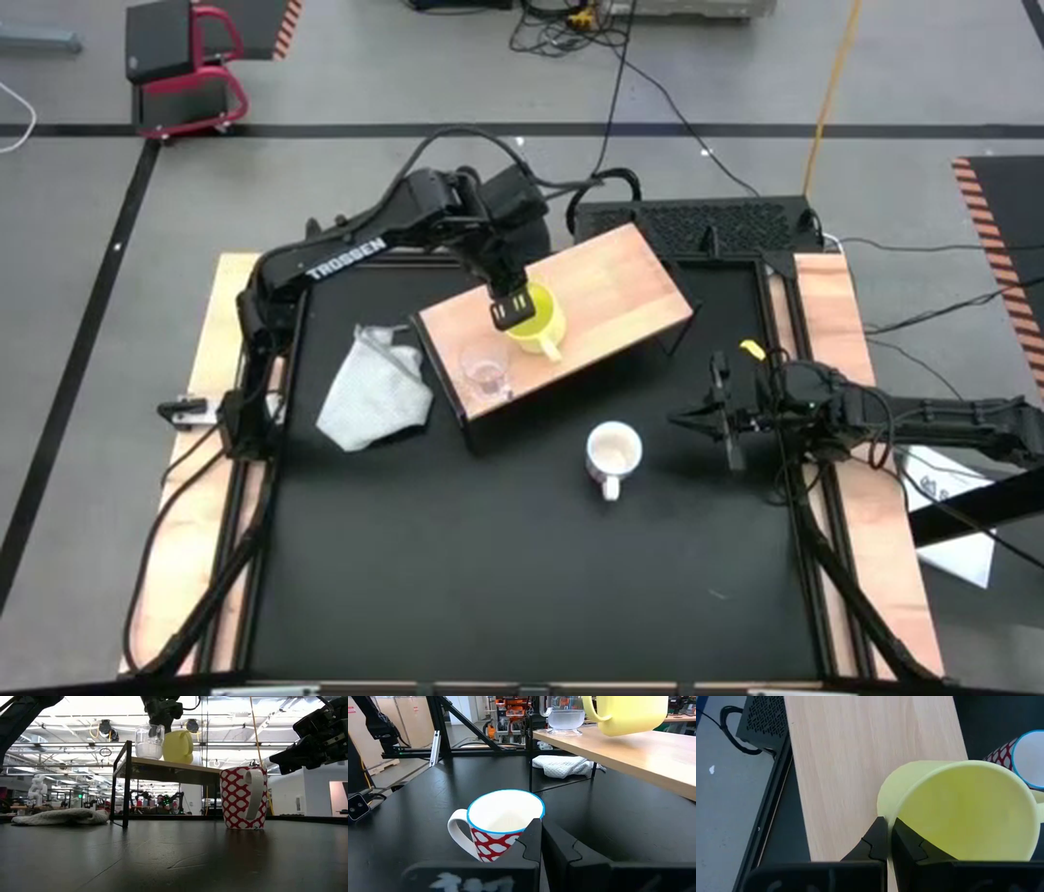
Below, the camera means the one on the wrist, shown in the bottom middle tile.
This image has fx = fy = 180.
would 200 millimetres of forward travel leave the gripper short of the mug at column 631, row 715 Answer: no
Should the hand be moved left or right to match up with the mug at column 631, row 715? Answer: right
